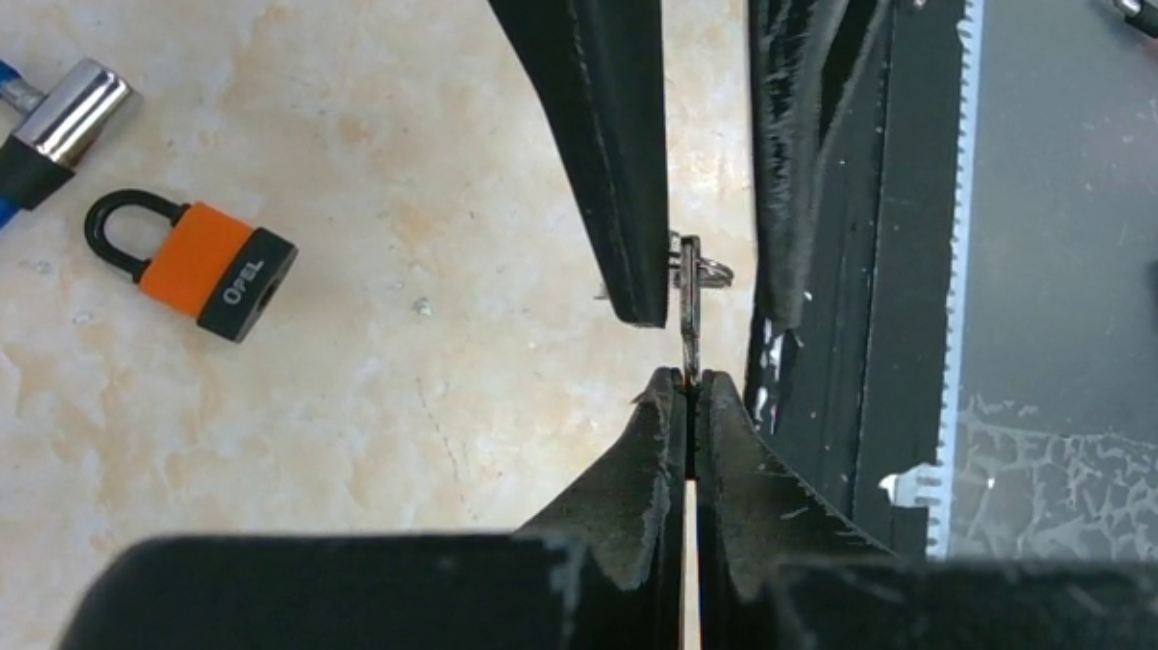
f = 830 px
Q: To move the lock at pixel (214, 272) to the centre of the picture, should it be slid right or left?
(A) right
(B) left
A: (A)
Q: Pulling the lock toward the side edge of the photo it's closest to: left or right?
(A) right
(B) left
A: (B)
